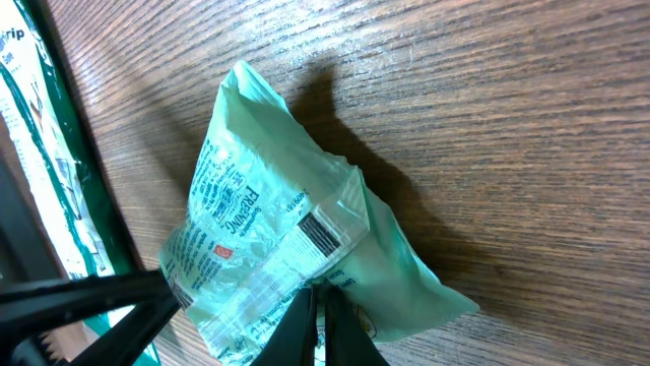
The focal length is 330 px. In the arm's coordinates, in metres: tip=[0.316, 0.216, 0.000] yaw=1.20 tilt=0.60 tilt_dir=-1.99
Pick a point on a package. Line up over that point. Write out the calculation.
Package: at (289, 227)
Spot straight below the gripper: (349, 273)
Offset right in the picture ≈ -0.007 m
Offset up in the picture ≈ 0.025 m
Picture right, in the arm's axes = (cos(yaw), sin(yaw)) = (cos(1.20), sin(1.20)) = (0.362, 0.932)
Picture up, in the arm's axes = (-sin(yaw), cos(yaw)) = (-0.932, 0.362)
Move = offset right * picture right + offset up * picture up = -0.007 * (0.362, 0.932) + 0.025 * (-0.932, 0.362) = (-0.026, 0.003) m
New position = tip + move = (0.316, 0.216) + (-0.026, 0.003) = (0.290, 0.219) m
Distance to move = sqrt((-0.026)^2 + 0.003^2) = 0.026 m
Lined up to begin with (within 0.02 m)? 0.026 >= 0.02, so no
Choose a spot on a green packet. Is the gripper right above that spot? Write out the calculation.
Green packet: at (84, 228)
Spot straight below the gripper: (349, 273)
Offset right in the picture ≈ -0.185 m
Offset up in the picture ≈ -0.040 m (measured parallel to the ground, though from here the point appears above the landing spot)
Picture right, in the arm's axes = (cos(yaw), sin(yaw)) = (cos(1.20), sin(1.20)) = (0.362, 0.932)
Picture up, in the arm's axes = (-sin(yaw), cos(yaw)) = (-0.932, 0.362)
Move = offset right * picture right + offset up * picture up = -0.185 * (0.362, 0.932) + (-0.040) * (-0.932, 0.362) = (-0.030, -0.187) m
New position = tip + move = (0.316, 0.216) + (-0.030, -0.187) = (0.286, 0.029) m
Distance to move = sqrt((-0.030)^2 + (-0.187)^2) = 0.189 m
Lined up (within 0.02 m)? 0.189 >= 0.02, so no
